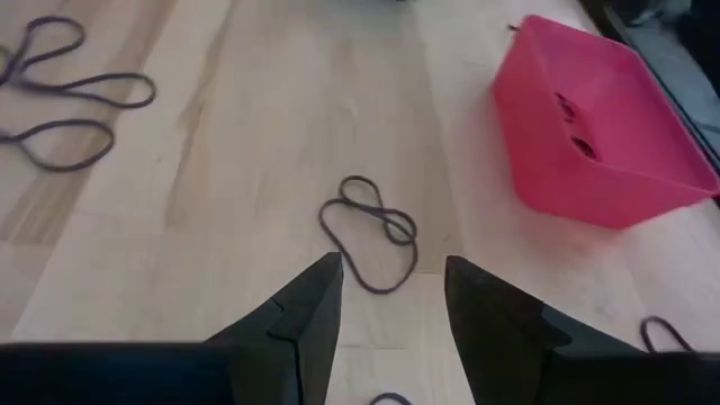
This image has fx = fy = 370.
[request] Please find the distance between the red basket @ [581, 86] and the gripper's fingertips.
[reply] Approx. 15.2 in.
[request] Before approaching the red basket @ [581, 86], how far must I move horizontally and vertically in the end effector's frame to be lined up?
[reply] Right 8.8 in; up 1.5 in.
